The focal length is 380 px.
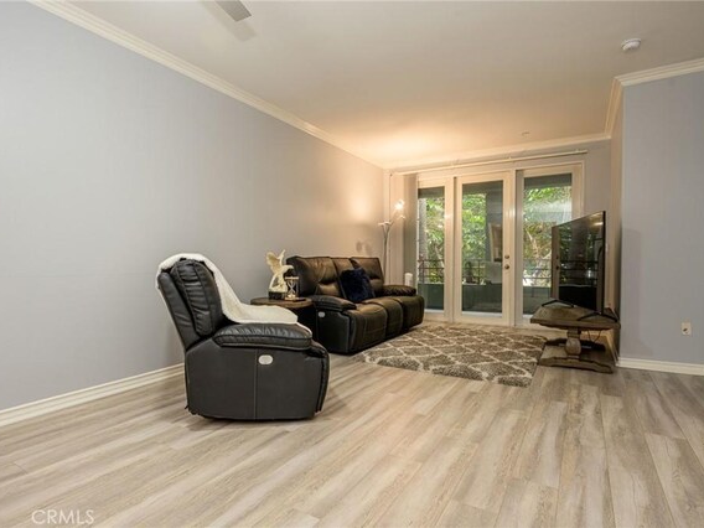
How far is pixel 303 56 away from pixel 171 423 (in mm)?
2807

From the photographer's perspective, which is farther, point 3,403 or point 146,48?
point 146,48

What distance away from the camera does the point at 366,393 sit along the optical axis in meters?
2.73

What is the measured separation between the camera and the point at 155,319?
294 centimetres

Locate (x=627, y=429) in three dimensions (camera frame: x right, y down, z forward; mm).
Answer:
(1540, 926, 2164)

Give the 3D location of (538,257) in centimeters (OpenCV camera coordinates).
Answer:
(267, -10, 551)

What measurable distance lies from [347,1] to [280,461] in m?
2.67

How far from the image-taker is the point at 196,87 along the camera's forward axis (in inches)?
129

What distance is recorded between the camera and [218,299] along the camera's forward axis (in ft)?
7.30

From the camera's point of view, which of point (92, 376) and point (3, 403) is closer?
point (3, 403)

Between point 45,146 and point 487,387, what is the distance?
340cm

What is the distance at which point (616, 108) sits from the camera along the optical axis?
397 centimetres

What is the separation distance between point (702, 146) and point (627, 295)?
4.40ft

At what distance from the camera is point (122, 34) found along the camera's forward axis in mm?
2681

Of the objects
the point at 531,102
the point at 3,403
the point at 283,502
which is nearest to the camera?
the point at 283,502

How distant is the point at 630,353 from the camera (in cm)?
345

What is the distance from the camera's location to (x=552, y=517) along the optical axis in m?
1.41

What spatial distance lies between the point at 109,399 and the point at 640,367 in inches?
168

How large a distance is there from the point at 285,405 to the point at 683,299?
3379 millimetres

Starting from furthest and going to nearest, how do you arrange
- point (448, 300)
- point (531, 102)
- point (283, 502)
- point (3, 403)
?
point (448, 300)
point (531, 102)
point (3, 403)
point (283, 502)

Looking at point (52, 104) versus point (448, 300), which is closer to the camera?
point (52, 104)

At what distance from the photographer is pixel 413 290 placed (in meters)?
5.32

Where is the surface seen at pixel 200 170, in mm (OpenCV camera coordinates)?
(-1326, -815, 3284)
